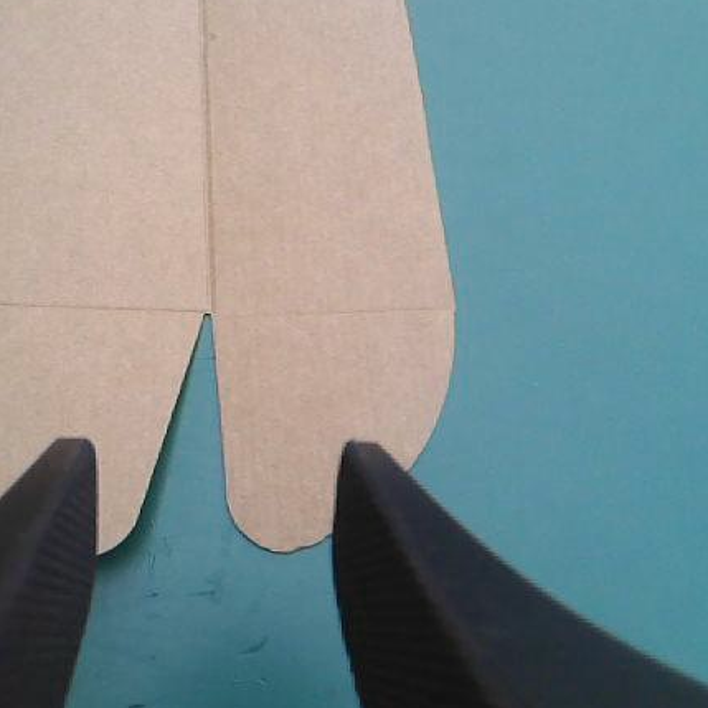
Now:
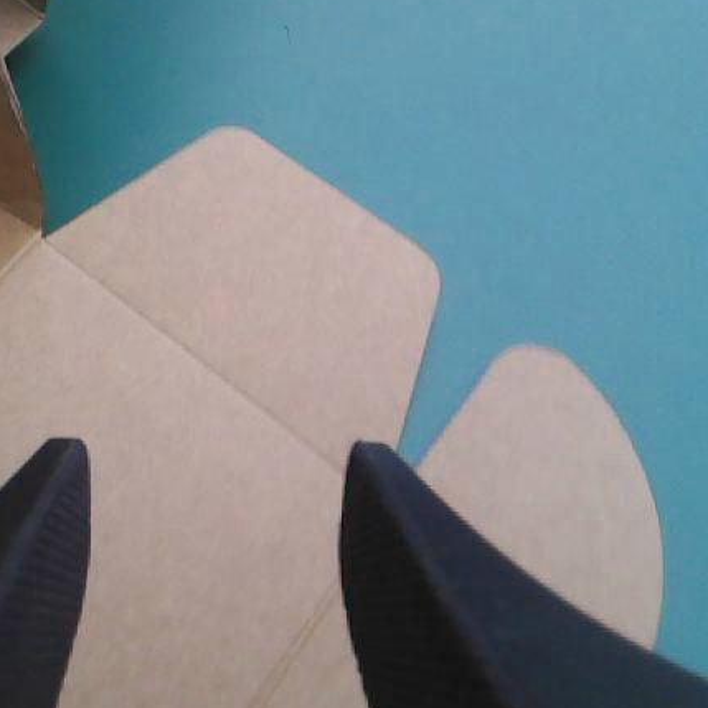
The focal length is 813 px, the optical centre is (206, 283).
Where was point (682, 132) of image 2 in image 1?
[683, 61]
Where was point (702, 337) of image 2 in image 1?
[701, 273]
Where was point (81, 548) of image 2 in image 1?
on the gripper
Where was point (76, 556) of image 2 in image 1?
on the gripper
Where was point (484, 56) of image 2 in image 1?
out of view
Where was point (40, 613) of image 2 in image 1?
on the gripper
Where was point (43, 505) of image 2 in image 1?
on the gripper
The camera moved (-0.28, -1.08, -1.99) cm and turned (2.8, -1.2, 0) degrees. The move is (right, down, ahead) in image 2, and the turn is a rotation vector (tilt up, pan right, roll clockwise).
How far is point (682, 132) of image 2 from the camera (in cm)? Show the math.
Same point in image 1: (683, 61)
Lens distortion: small
Without the rotation = (683, 61) rotated by (-2.8, 1.2, 0) degrees = (700, 101)
Disparity in y = 101 - 132 = -31 px
Pixels from centre = 101 - 283 = -182 px
Depth = (focal length * move down - pixels from centre * move ahead) / disparity = (813 * (-1.08) - (-182) * (-1.99)) / (-31) = (-878.04 - 362.18) / (-31) = -1240.22 / (-31) = 40.0 cm
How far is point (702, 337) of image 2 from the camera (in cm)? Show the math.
Same point in image 1: (701, 273)
Lens distortion: small
Without the rotation = (701, 273) rotated by (-2.8, 1.2, 0) degrees = (725, 313)
Disparity in y = 313 - 337 = -24 px
Pixels from centre = 313 - 283 = 30 px
Depth = (focal length * move down - pixels from centre * move ahead) / disparity = (813 * (-1.08) - 30 * (-1.99)) / (-24) = (-878.04 - (-59.7)) / (-24) = -818.34 / (-24) = 34.1 cm
